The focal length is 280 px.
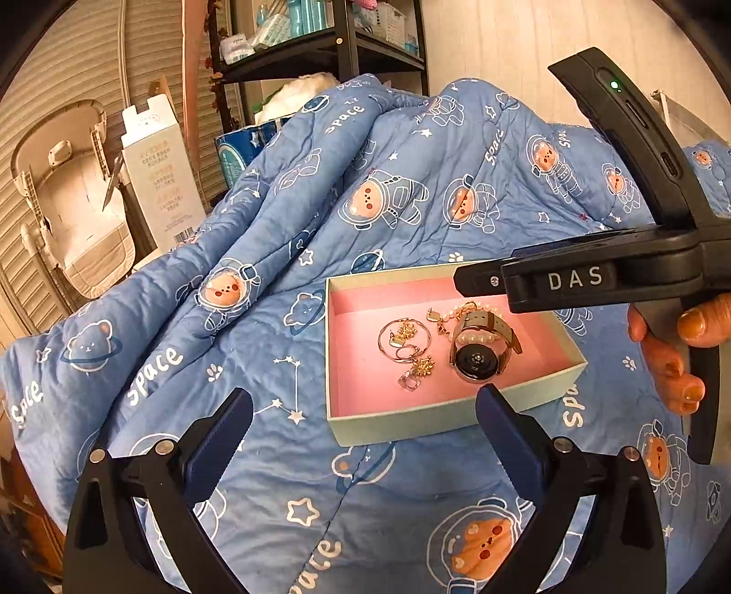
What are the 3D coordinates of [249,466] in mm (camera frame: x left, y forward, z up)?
(85, 169, -116)

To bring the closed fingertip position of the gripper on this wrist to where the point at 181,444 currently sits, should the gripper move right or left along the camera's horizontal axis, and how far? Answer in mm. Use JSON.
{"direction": "left", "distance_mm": 56}

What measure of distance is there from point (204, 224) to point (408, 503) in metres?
0.418

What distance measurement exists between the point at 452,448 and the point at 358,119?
418 millimetres

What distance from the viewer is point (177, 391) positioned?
20.1 cm

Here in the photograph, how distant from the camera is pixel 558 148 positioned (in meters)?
0.364

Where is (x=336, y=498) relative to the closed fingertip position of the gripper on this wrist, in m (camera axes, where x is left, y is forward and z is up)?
(0.019, 0.028, -0.095)

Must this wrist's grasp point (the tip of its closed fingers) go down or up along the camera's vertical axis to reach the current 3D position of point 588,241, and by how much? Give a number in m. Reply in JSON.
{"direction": "up", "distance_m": 0.058}

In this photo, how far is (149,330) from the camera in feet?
0.691

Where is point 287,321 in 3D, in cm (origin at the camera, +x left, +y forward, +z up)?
(8.2, 29.1, -1.5)

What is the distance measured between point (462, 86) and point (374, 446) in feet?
1.698

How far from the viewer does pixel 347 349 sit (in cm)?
26.2

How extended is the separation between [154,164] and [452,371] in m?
0.548

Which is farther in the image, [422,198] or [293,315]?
[422,198]

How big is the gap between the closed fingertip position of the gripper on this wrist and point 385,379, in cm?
10.9

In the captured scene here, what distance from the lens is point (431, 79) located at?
3.216ft

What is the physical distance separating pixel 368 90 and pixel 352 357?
17.80 inches

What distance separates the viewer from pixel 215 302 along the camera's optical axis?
25.9 cm

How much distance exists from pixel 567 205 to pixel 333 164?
1.343ft

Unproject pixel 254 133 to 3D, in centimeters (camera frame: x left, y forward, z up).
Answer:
(20.3, 41.4, 32.0)

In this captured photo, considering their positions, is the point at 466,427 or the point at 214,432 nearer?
the point at 214,432

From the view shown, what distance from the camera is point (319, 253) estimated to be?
1.095 feet

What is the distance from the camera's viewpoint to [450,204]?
0.356 meters

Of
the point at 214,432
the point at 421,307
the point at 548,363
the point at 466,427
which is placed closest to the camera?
the point at 214,432

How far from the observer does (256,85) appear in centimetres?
127.7

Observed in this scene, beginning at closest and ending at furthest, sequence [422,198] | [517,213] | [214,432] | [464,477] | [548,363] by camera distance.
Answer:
[214,432] < [464,477] < [548,363] < [422,198] < [517,213]

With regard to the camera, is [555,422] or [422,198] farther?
[422,198]
